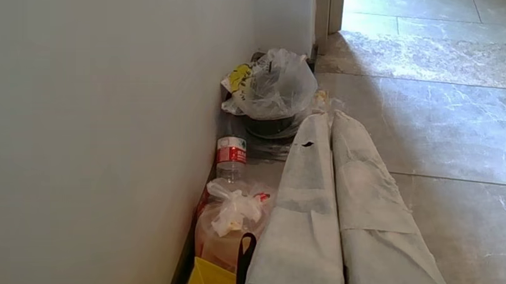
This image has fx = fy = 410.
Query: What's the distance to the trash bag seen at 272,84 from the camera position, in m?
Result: 0.913 m
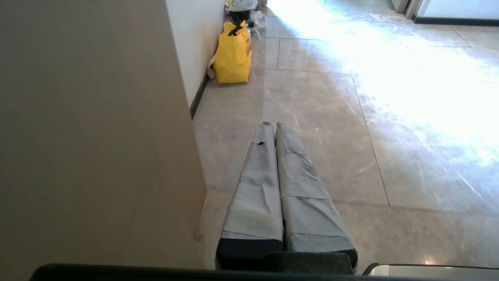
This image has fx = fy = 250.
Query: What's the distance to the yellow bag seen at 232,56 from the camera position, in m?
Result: 1.216 m
